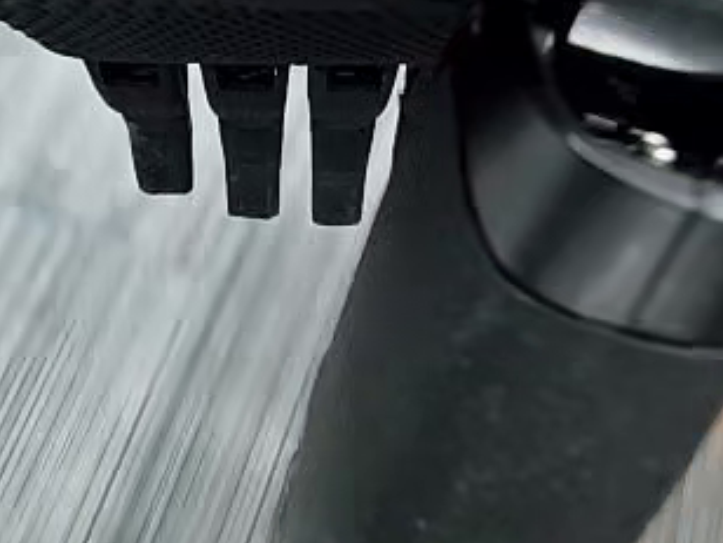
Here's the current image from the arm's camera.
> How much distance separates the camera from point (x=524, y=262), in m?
It's 0.063 m away.
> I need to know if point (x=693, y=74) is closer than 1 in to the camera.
Nope
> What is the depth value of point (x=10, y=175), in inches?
Somewhere near 22.5 in.
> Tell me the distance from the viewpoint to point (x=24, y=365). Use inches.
21.6 in from the camera.
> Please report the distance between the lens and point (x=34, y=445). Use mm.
Roughly 540 mm.
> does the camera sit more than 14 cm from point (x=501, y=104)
Nope
